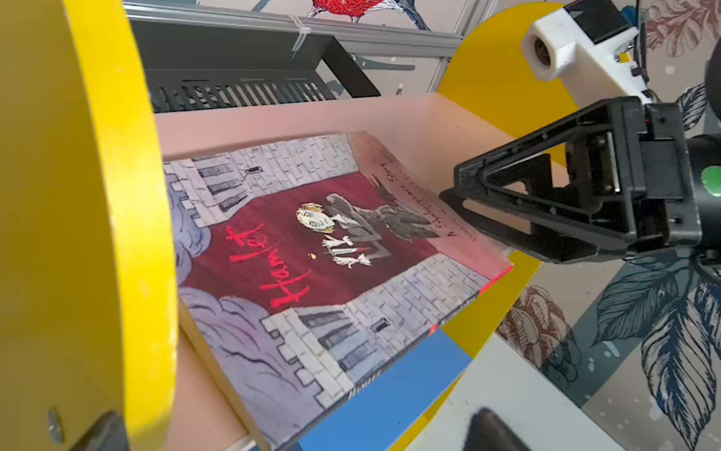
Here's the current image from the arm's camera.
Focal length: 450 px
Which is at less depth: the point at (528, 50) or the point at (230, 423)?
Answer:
point at (230, 423)
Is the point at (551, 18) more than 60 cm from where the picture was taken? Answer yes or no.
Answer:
No
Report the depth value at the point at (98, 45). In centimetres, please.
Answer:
7.8
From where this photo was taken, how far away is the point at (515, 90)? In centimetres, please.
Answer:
51.5
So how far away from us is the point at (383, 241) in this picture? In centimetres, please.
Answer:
25.6
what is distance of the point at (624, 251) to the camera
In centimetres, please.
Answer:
26.7
